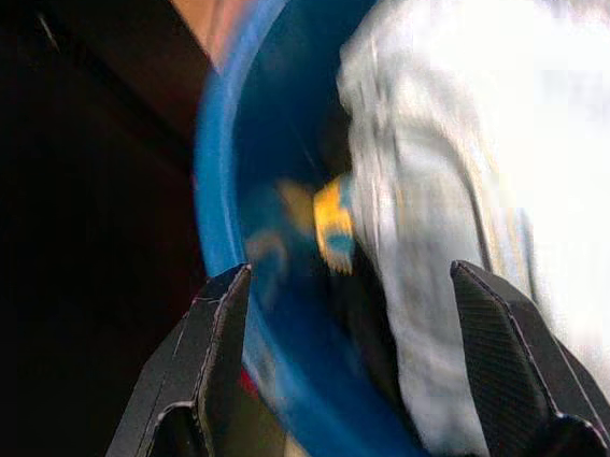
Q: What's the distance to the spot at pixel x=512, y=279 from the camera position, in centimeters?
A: Roughly 12.9 cm.
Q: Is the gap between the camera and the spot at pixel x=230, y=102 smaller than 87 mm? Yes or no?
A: No.
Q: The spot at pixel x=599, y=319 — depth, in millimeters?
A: About 112 mm.
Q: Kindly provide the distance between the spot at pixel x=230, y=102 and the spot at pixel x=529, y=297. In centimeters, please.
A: Straight line: 12.2 cm.
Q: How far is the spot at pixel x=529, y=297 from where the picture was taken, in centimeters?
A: 12.4 cm.
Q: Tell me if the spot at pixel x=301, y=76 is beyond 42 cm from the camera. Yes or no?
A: No.
